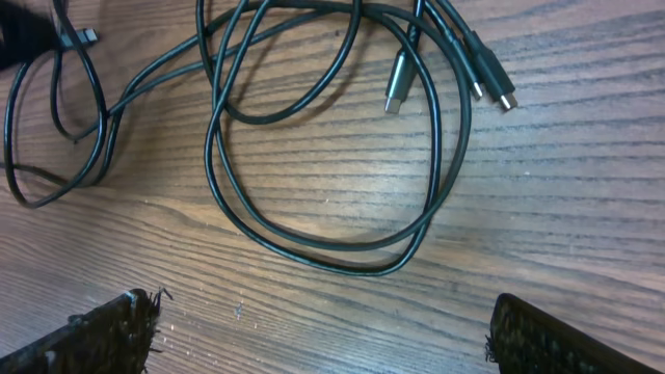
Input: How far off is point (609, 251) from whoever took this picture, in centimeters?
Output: Roughly 14.5 cm from the viewpoint.
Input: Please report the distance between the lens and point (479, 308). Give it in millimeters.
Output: Estimated at 162 mm.
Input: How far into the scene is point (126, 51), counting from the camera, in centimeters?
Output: That's 25.1 cm.
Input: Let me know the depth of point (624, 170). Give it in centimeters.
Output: Roughly 14.5 cm from the viewpoint.
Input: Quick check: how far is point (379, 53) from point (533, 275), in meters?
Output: My estimate is 0.136 m.
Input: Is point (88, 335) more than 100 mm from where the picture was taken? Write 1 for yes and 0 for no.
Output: 0
